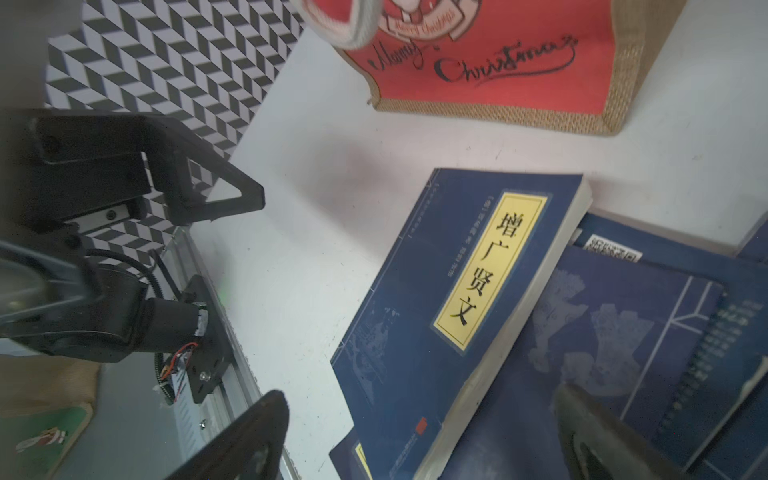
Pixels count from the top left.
Do you need to move left to be aligned with the navy book at (446, 307)? True or false?
Answer: false
Closer to the jaws, the canvas bag at (548, 64) or is it the yellow label at (502, 241)?
Answer: the yellow label
Tell me whether the jaws would still fall short of the navy book at (446, 307) once pushed 40 mm along their axis. True or false?
Answer: true
